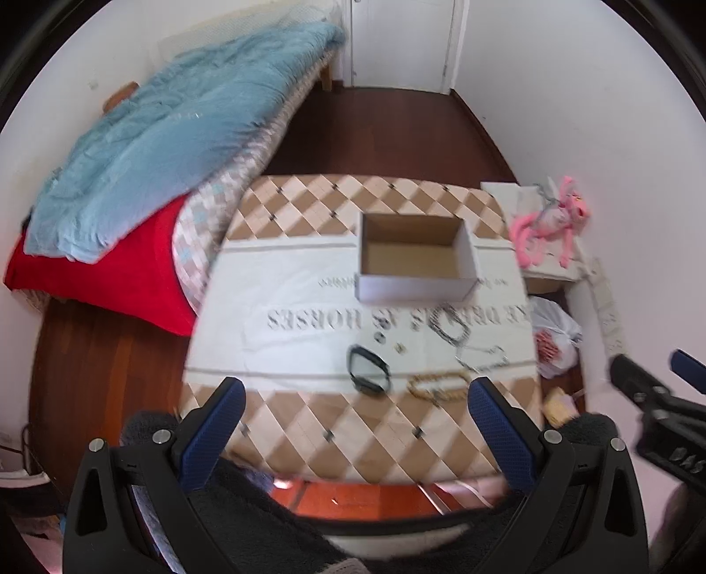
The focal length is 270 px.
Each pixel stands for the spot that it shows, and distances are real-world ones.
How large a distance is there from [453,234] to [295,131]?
4.844ft

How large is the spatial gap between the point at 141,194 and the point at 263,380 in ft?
1.445

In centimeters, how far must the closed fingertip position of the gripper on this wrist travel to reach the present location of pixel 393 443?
25.3

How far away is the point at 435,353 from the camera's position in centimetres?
38.0

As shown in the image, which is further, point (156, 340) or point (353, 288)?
point (156, 340)

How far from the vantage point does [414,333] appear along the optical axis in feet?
1.291

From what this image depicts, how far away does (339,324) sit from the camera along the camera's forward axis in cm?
40.1

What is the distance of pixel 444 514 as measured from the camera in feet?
1.030

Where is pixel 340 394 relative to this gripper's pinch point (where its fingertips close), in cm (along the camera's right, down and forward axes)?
(-2.0, 9.5, 22.3)

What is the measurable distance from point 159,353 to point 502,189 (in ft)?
4.798

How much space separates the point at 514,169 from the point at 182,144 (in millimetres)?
1447

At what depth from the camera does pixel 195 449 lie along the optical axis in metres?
0.065

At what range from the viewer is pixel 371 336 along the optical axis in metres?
0.392

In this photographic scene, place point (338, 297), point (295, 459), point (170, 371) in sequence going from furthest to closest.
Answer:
point (170, 371)
point (338, 297)
point (295, 459)

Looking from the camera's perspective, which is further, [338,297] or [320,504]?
[320,504]

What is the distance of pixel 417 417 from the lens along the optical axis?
33.8 centimetres

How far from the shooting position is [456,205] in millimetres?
515

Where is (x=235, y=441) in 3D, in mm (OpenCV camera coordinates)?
(-168, 200, 318)

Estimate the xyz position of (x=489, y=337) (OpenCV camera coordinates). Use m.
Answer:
(0.212, 0.058, 0.388)

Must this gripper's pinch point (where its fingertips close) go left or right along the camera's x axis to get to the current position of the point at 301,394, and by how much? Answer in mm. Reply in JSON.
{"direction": "left", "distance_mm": 74}

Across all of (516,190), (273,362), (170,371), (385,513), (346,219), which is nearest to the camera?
(273,362)

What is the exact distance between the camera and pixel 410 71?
64.49 inches

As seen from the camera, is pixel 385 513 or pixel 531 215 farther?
pixel 531 215

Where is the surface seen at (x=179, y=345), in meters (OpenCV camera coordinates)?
(-0.647, 0.167, 0.840)

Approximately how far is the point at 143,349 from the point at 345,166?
4.123 feet

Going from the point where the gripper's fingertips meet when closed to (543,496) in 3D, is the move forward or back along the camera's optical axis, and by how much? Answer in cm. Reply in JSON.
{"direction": "back", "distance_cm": 8.9}

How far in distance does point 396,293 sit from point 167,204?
0.500 meters
